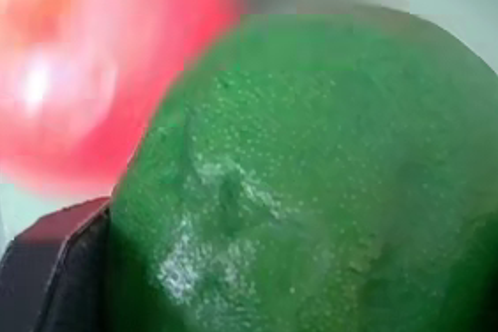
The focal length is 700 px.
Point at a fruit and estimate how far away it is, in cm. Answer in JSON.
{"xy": [324, 200], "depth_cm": 7.3}
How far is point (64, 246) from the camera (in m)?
0.076
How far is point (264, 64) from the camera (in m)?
0.081
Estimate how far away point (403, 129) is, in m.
0.076
